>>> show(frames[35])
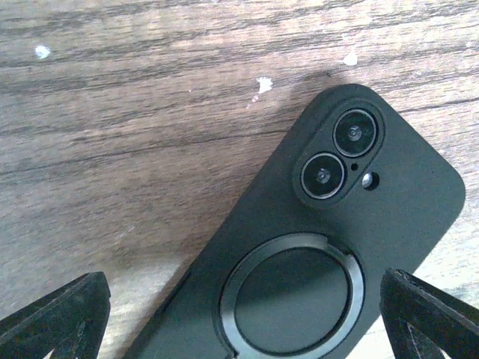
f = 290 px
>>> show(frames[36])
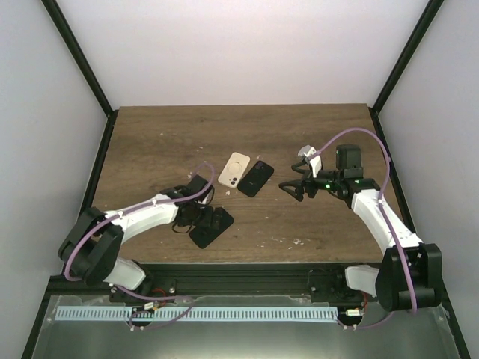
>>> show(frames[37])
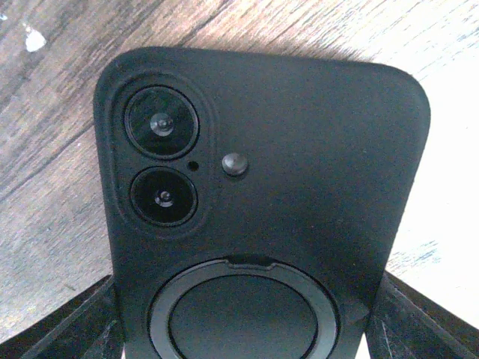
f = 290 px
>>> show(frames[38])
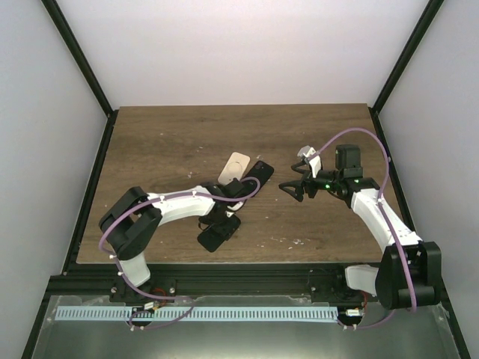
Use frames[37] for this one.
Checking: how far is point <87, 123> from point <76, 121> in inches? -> About 0.1 in
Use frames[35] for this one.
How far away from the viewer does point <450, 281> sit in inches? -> About 5.4 in
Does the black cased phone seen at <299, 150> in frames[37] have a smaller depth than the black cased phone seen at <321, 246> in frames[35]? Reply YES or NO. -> YES
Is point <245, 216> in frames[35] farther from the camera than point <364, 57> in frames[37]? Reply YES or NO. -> YES
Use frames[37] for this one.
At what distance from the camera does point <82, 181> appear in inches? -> About 3.3 in
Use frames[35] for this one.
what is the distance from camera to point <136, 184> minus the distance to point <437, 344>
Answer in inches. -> About 1.2 in
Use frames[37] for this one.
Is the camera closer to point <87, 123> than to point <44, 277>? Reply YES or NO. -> YES
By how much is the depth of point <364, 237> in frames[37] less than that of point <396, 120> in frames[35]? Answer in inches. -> 1.0 in
